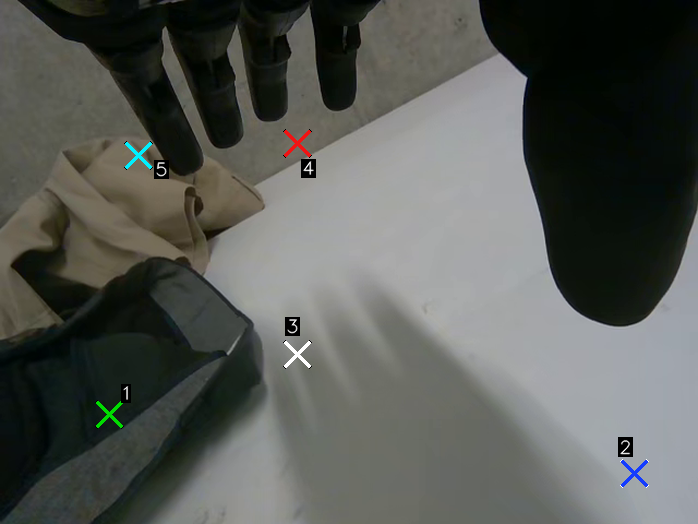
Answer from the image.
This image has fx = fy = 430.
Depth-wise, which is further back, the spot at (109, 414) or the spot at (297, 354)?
the spot at (297, 354)

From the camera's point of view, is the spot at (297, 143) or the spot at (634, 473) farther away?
the spot at (297, 143)

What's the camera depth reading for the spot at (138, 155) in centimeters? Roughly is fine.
49 centimeters

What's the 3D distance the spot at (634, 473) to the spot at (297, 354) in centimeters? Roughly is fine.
18 centimeters

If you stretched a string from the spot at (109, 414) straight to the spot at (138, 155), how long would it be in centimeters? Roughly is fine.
36 centimeters

